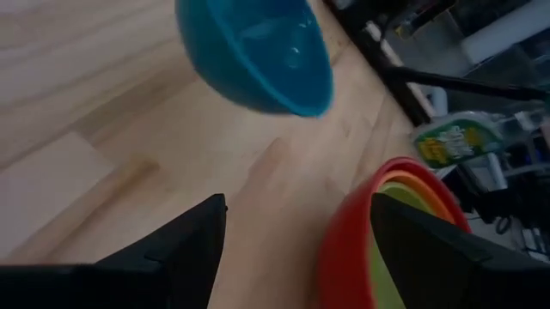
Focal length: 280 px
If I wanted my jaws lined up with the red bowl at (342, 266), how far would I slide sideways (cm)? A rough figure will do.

4 cm right.

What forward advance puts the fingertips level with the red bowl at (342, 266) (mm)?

91 mm.

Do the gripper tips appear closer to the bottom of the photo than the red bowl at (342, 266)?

No.

